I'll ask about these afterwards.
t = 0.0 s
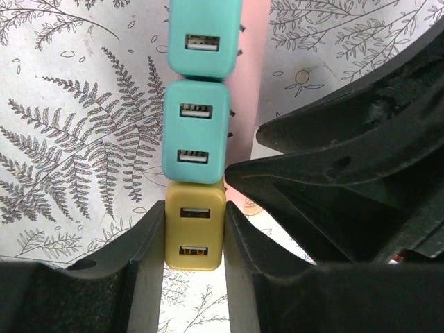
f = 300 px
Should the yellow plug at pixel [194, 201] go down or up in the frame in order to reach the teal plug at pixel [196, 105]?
up
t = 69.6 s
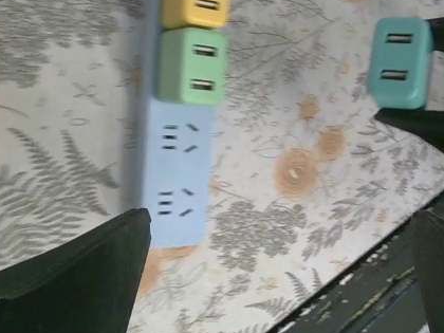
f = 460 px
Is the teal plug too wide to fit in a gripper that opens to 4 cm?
no
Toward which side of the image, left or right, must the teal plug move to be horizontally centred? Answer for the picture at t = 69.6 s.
left
